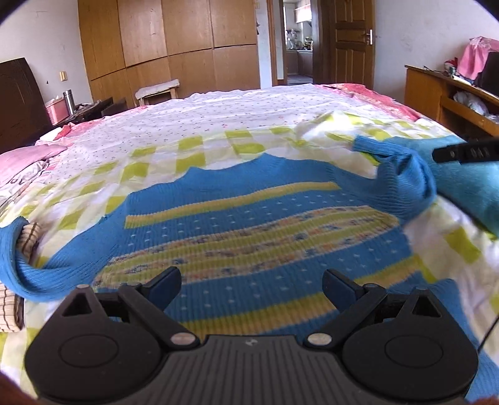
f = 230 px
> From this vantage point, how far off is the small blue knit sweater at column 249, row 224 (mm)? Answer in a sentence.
The depth is 261 mm.
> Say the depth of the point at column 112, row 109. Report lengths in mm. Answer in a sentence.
I'd estimate 1214 mm.
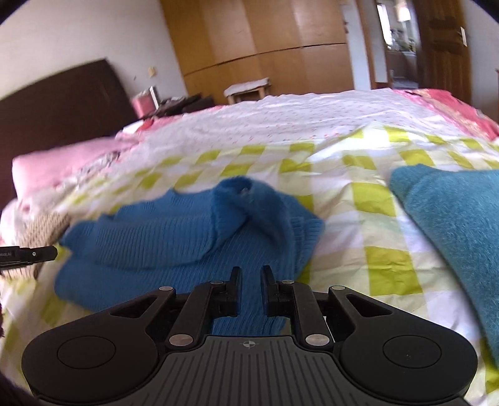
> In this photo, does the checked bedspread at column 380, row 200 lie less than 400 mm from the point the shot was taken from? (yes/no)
Yes
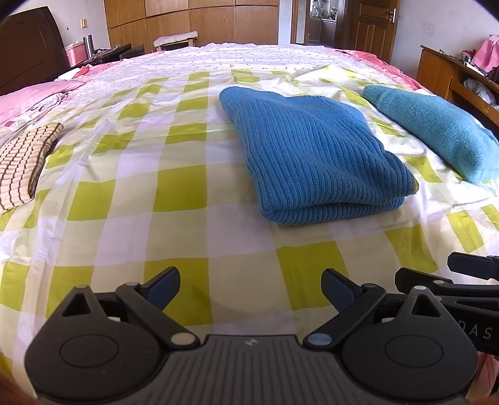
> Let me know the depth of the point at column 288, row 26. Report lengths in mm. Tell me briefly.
Roughly 1959 mm from the viewpoint.
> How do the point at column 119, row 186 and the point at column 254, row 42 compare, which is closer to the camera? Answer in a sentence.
The closer one is the point at column 119, row 186.
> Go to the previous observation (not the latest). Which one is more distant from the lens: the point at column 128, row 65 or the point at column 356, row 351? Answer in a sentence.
That would be the point at column 128, row 65.
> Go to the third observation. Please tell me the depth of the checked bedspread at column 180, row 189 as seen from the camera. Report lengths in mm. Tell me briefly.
Close to 231 mm.
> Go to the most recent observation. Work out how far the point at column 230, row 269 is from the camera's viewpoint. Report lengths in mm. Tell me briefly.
176 mm from the camera.
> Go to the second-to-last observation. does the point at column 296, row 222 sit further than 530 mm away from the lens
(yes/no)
No
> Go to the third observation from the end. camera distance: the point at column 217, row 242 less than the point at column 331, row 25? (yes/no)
Yes
